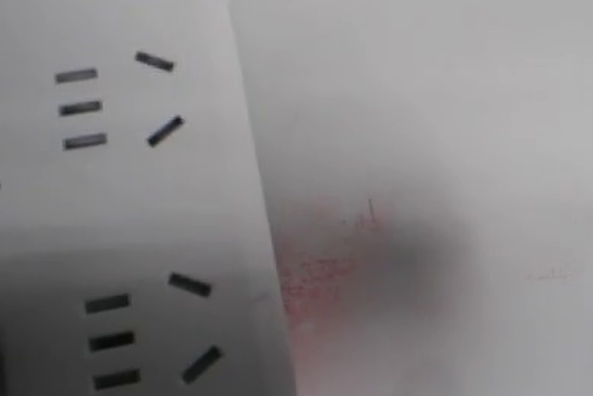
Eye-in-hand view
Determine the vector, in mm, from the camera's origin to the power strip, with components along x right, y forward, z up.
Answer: (-42, 130, 8)
